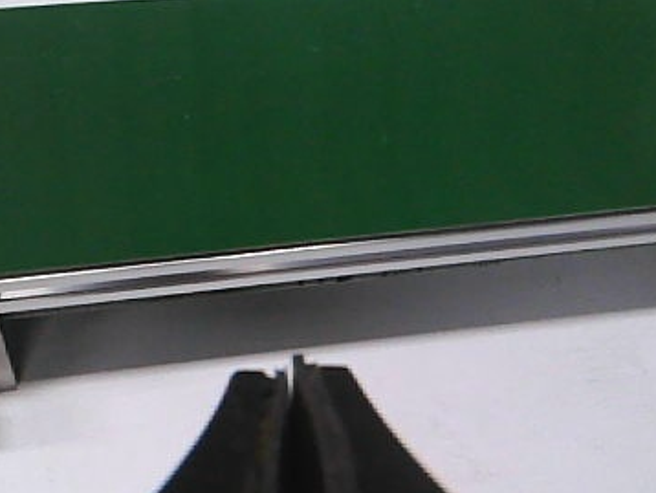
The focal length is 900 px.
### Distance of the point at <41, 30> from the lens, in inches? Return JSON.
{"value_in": 15.3}

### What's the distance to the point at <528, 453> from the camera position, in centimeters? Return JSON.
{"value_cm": 36.3}

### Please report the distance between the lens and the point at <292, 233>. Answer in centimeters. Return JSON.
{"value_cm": 33.1}

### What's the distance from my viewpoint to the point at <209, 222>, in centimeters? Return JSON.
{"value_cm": 33.1}

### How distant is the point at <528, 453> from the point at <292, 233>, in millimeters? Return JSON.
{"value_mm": 130}

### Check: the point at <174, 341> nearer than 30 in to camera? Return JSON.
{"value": true}

